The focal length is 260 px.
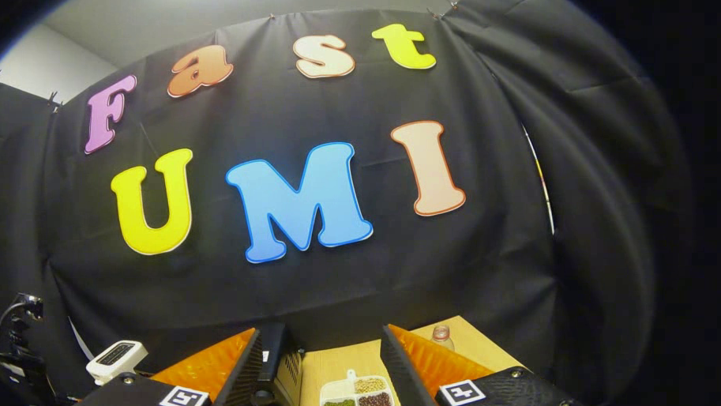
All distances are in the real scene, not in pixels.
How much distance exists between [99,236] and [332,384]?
0.86 meters

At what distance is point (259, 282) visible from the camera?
1.951 feet

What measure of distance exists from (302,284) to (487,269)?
57.9 cm

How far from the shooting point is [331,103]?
66.2cm

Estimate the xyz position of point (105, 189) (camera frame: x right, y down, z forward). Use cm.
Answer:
(-78.8, -8.2, 48.6)

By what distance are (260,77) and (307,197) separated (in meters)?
0.44

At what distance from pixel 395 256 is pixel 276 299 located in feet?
1.15

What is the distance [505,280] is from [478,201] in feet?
1.03

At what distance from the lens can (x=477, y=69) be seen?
766mm

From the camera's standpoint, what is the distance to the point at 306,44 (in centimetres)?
68.3

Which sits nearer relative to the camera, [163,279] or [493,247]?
[163,279]

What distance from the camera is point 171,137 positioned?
55.4cm

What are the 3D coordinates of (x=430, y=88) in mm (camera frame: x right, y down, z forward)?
(247, -426, 735)

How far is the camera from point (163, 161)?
543 millimetres

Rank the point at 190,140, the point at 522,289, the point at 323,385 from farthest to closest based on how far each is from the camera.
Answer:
the point at 522,289 > the point at 190,140 > the point at 323,385

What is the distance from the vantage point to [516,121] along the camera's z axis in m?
0.77

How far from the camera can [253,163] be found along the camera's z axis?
603 millimetres

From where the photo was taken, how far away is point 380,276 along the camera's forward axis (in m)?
0.66

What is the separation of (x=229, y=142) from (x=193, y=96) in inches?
9.28

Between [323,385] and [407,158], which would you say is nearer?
[323,385]

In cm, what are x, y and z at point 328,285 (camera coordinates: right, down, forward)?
(-8.1, 24.7, 63.2)

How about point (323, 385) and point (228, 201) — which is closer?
point (323, 385)

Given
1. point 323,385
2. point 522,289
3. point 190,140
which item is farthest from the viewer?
point 522,289
